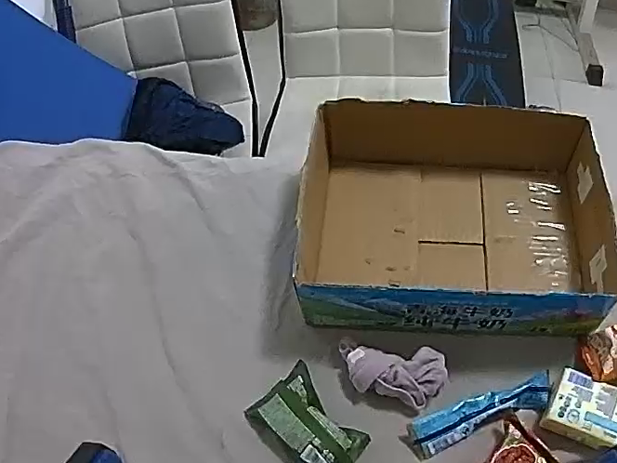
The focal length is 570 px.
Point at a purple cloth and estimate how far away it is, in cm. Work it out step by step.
Position in the image: (393, 373)
Edges: (346, 377), (447, 380)
Size in the image = √((447 - 346)² + (380 - 377)²) = 101 px
True size ≈ 9.2 cm
Distance = focal length · true size / size in the image = 570 · 9.2 / 101 = 51.9 cm
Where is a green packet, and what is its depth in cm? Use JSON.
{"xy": [307, 429], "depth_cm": 49.4}
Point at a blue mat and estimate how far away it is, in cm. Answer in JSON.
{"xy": [21, 85], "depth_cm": 81.8}
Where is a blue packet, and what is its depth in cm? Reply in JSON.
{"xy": [477, 415], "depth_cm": 49.8}
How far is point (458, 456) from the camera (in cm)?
48.3
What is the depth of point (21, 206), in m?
0.623
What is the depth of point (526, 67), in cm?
189.8
